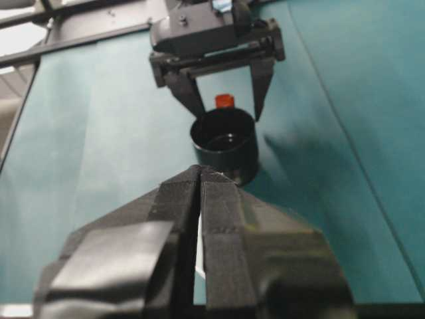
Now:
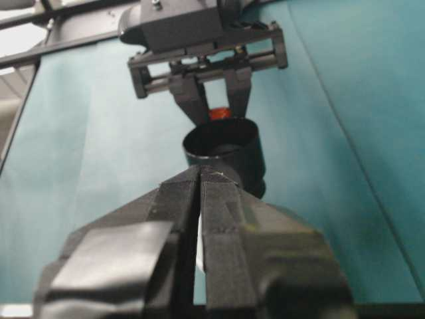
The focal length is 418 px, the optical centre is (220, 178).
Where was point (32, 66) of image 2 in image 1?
[31, 66]
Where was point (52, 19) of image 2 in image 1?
[51, 18]
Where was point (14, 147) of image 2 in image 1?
[14, 146]
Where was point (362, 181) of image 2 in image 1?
[362, 180]
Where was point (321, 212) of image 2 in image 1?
[321, 212]
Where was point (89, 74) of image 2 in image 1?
[89, 74]
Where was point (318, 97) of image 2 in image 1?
[318, 96]
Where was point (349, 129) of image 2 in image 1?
[349, 129]
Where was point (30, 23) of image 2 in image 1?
[30, 22]
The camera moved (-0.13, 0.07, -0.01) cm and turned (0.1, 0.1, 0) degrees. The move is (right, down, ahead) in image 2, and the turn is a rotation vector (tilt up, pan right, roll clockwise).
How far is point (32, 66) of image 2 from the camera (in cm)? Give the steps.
In image 1: (31, 66)
Lens distortion: small
Without the rotation = (31, 66) rotated by (-0.1, -0.1, 0) degrees = (30, 67)
Shift in x = 30 - 32 = -2 px, too small to triangulate
Depth by eye ≈ 77.5 cm
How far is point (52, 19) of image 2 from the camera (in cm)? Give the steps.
In image 1: (51, 18)
Lens distortion: small
Without the rotation = (51, 18) rotated by (-0.1, -0.1, 0) degrees = (50, 19)
Shift in x = 50 - 52 = -2 px, too small to triangulate
Depth by eye ≈ 91.6 cm
